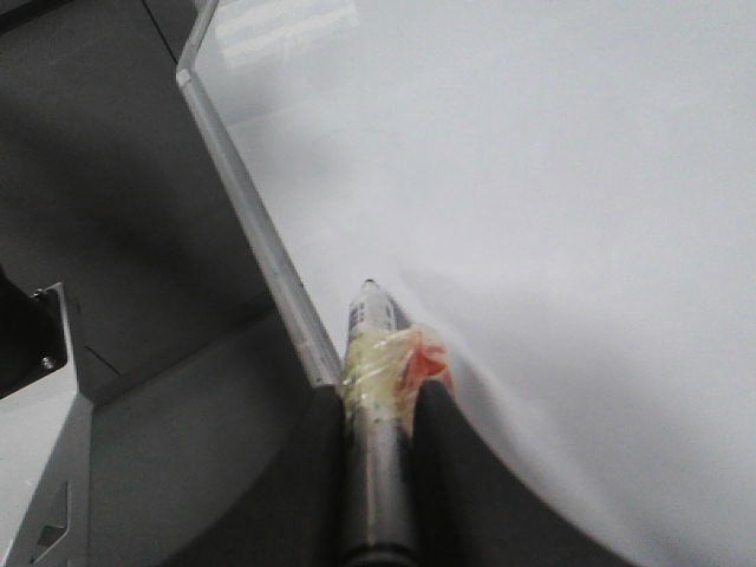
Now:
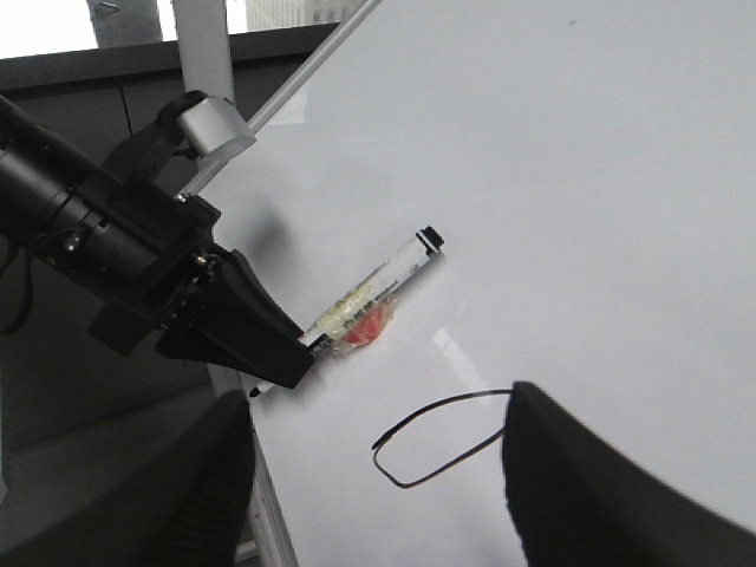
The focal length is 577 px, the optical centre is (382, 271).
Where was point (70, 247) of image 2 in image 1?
moved
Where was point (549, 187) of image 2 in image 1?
out of view
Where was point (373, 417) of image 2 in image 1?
[434, 223]
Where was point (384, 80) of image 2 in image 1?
out of view
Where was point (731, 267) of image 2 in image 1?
out of view
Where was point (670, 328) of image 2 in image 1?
out of view
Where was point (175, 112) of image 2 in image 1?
moved
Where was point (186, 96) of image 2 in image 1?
moved
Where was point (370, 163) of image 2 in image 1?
out of view
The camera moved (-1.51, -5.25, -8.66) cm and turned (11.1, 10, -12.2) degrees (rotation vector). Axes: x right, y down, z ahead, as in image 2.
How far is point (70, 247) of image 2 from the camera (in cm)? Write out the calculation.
Same point in image 1: it moved, so can't triangulate
Depth by eye ~ 26.6 cm
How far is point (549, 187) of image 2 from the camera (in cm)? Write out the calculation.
Same point in image 1: out of view, so can't triangulate
Depth by eye ~ 30.2 cm
